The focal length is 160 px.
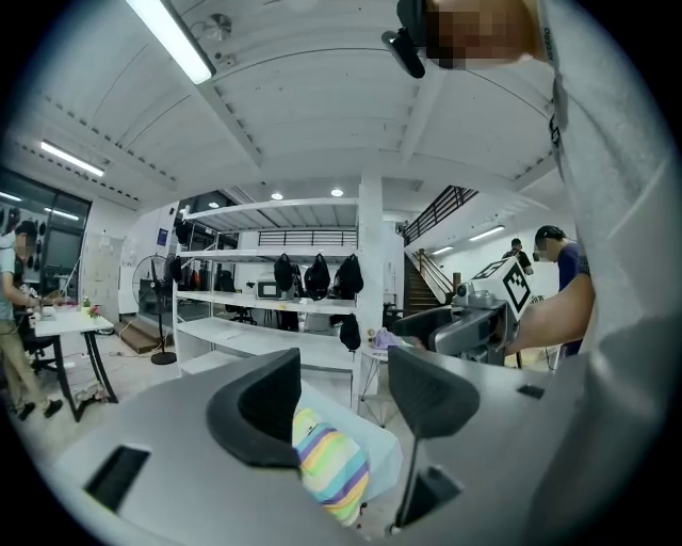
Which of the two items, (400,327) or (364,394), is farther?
(364,394)

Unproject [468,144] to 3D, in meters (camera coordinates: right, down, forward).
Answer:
(1.476, -1.483, 1.263)

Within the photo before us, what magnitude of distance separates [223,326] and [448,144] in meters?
3.285

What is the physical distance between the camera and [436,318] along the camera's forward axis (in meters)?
0.221

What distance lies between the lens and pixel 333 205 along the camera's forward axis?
1.250m

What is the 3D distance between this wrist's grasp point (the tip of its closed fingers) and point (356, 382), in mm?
1227

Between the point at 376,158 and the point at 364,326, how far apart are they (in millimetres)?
1914

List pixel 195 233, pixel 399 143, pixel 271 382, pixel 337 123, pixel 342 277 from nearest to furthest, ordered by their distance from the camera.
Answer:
pixel 271 382 < pixel 342 277 < pixel 337 123 < pixel 399 143 < pixel 195 233

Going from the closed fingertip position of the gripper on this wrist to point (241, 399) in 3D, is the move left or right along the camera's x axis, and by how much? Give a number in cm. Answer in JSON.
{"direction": "left", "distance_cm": 4.5}

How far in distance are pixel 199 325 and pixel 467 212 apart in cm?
523.6

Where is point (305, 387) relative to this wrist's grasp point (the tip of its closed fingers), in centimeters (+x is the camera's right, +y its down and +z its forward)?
(-18.8, 53.2, 59.0)

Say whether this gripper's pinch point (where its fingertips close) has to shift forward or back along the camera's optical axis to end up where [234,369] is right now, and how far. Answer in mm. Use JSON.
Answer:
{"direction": "back", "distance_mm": 54}

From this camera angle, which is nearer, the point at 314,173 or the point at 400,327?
the point at 400,327

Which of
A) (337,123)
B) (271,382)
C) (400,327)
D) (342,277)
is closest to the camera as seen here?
(271,382)

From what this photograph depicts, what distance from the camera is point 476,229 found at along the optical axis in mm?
3566

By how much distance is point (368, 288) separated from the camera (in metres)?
1.425

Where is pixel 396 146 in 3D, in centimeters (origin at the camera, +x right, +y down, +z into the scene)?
(65.6, -147.5, 154.4)

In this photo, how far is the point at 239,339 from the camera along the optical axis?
125.0 cm

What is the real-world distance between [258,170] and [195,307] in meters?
4.246

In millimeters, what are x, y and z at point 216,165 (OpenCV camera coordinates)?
(-1824, -1567, 1748)

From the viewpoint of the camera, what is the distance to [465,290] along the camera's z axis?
0.205 metres

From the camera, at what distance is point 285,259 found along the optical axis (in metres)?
1.109

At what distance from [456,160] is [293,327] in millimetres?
3661

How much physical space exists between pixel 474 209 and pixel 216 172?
197.41 inches

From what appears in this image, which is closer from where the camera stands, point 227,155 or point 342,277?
point 342,277

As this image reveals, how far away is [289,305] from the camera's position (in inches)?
44.73

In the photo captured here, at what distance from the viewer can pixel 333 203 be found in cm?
115.9
